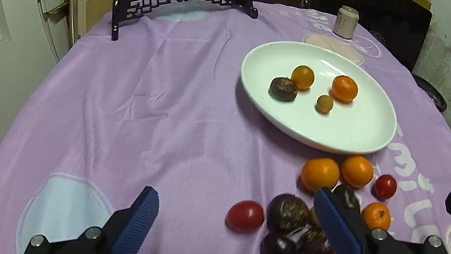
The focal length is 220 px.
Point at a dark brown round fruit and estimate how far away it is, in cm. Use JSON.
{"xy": [282, 89], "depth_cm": 29.5}
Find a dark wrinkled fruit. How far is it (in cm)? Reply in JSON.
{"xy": [288, 212], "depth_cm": 18.2}
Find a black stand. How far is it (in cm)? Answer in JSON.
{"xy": [132, 3], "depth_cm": 44.5}
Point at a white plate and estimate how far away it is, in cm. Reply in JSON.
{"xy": [361, 126], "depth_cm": 29.2}
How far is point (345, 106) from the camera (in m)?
0.318
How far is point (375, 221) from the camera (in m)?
0.175
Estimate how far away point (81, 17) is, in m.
1.010
